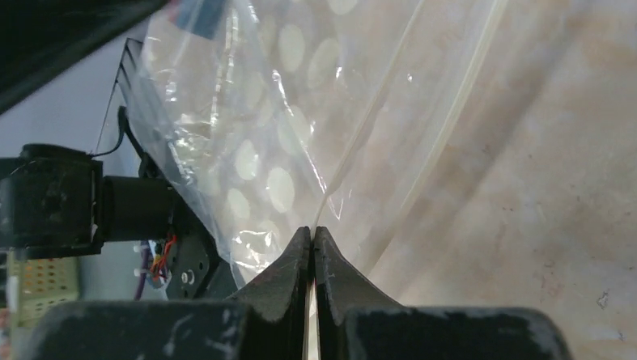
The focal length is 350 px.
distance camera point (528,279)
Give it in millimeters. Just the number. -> 134
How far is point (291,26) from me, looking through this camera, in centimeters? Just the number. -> 24.8
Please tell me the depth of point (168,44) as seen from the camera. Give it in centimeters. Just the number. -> 40.8
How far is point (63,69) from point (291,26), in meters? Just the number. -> 0.182
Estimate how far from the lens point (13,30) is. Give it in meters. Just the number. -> 0.082
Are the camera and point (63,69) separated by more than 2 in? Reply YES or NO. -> YES
